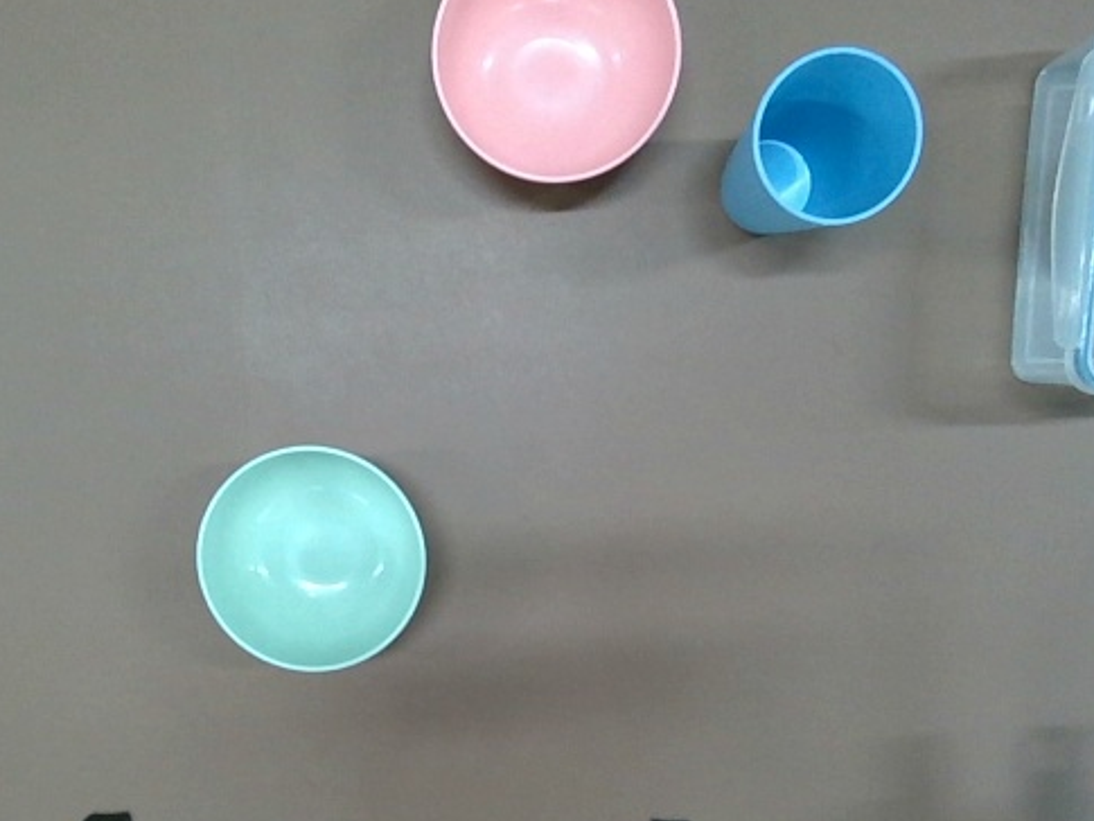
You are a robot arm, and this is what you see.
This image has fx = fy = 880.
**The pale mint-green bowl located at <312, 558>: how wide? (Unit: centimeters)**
About 13.7 centimeters across.

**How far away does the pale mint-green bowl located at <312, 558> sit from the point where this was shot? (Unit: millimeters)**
553 millimeters.

